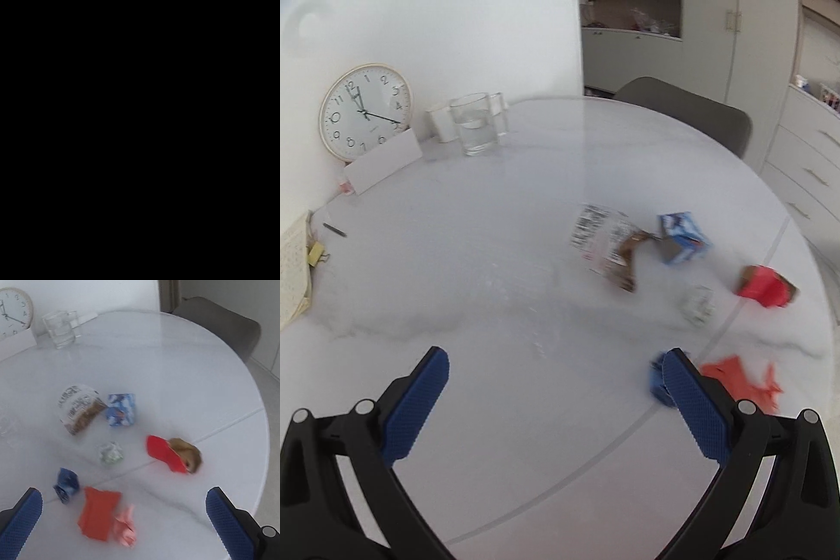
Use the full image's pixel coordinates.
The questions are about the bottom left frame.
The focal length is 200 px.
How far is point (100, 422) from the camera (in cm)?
39.8
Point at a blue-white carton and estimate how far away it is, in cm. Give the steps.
Position in the image: (121, 410)
Edge pixels: (106, 410), (135, 409)
Size in pixels = √((135 − 106)² + (410 − 409)²) = 29 px
Real size ≈ 5.2 cm
Distance = focal length × real size / size in pixels = 200 × 5.2 / 29 = 35.9 cm
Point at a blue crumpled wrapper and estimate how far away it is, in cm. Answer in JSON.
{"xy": [66, 481], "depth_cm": 29.6}
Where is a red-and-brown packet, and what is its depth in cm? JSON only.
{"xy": [172, 458], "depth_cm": 29.0}
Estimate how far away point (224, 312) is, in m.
0.570
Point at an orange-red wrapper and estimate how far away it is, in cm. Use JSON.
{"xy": [99, 517], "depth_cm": 26.2}
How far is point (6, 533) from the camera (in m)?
0.067
